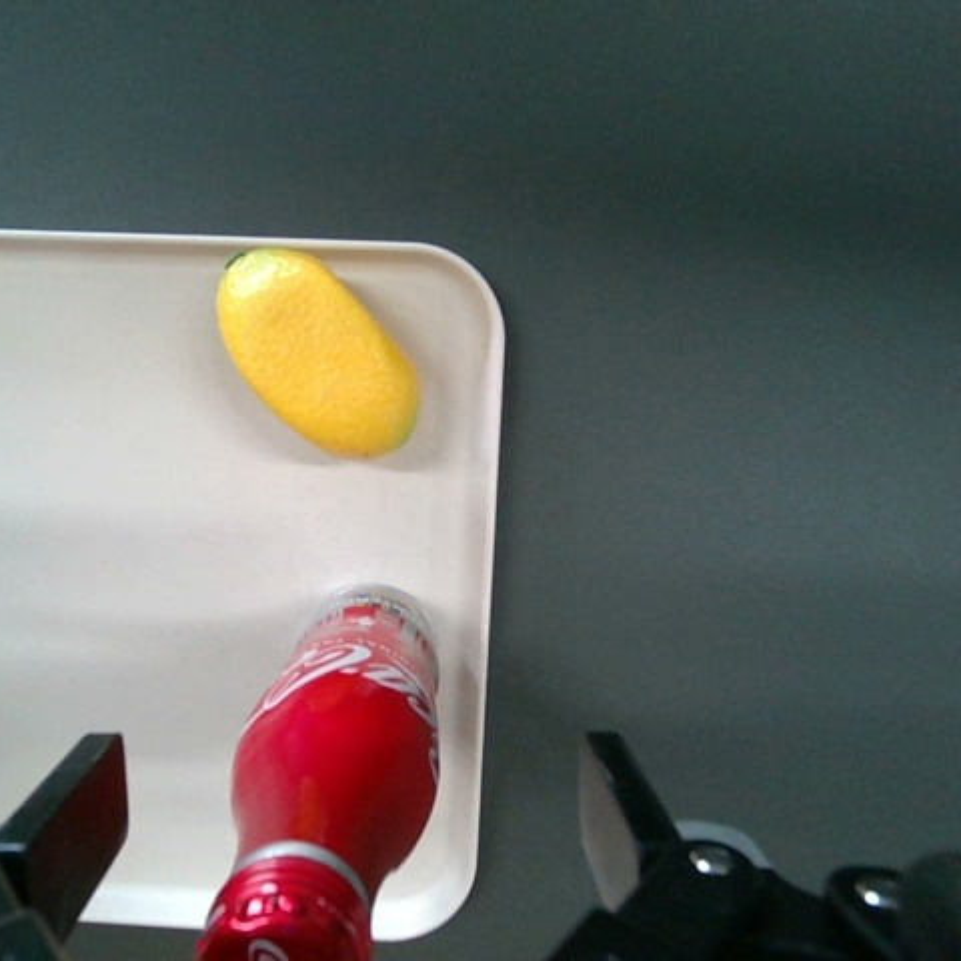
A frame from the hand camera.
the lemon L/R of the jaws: left
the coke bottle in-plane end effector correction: 0 centimetres left / 1 centimetre down
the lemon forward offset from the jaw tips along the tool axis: 11 centimetres
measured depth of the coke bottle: 16 centimetres
